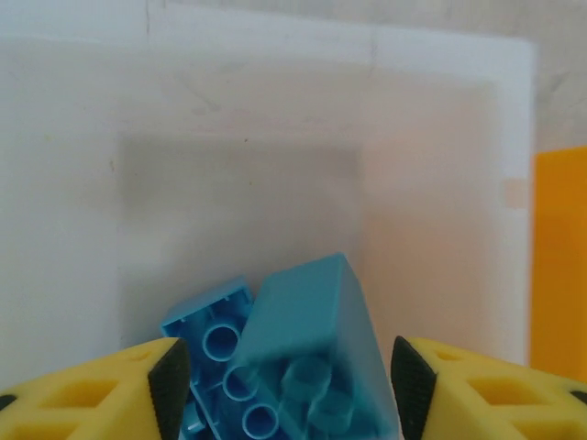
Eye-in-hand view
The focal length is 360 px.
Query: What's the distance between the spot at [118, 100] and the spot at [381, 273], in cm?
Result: 12.7cm
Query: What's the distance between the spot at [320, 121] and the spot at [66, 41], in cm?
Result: 10.1cm
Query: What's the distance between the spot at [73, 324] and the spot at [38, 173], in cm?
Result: 5.9cm
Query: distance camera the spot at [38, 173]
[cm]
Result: 13.3cm
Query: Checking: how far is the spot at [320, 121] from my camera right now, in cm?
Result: 15.1cm
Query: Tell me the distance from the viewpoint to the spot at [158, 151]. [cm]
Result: 13.9cm
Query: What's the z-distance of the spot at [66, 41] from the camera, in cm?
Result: 13.3cm
